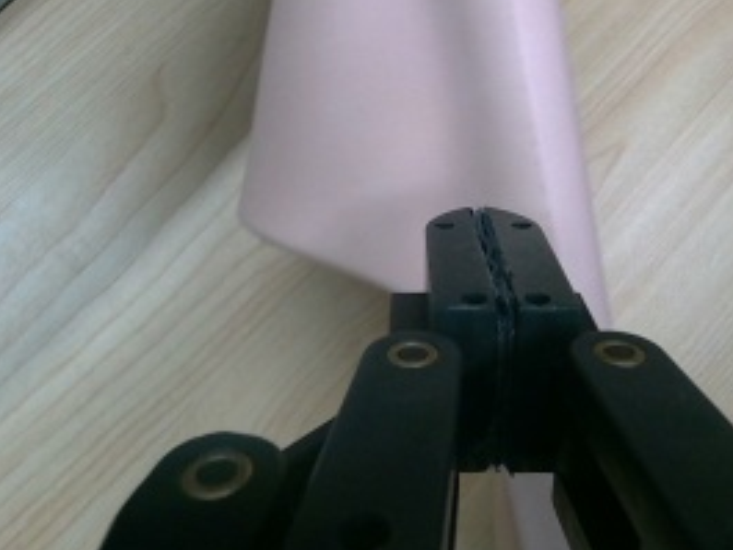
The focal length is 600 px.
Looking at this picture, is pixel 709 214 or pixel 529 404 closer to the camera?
pixel 529 404

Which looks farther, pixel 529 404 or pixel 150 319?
pixel 150 319

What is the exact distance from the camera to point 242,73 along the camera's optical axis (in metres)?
0.210

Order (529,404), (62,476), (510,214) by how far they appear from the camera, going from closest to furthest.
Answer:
(529,404) < (510,214) < (62,476)

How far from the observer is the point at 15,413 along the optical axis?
204 millimetres

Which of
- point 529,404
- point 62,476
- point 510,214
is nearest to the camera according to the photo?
point 529,404

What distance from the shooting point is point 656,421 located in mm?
62

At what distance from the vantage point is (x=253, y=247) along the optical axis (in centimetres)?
20.8

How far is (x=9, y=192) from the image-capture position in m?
0.206

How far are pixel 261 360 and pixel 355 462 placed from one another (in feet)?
0.492

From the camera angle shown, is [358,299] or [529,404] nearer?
[529,404]

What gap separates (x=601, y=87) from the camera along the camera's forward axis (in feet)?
0.702

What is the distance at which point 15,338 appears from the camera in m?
0.204

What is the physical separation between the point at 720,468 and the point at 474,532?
0.550 ft

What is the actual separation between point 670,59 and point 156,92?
18.6 cm

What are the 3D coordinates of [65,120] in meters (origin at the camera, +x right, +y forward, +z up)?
(-0.097, 0.207, 0.050)

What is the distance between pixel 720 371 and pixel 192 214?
199mm

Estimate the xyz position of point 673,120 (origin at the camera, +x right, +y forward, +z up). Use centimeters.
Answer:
(11.6, 21.4, 5.9)

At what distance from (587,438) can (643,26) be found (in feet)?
0.656

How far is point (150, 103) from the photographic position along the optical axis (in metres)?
0.209

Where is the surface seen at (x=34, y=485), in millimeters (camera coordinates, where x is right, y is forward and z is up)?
(-104, 203, -67)

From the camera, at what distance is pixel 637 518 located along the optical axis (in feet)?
0.188

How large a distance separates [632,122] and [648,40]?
0.108 ft
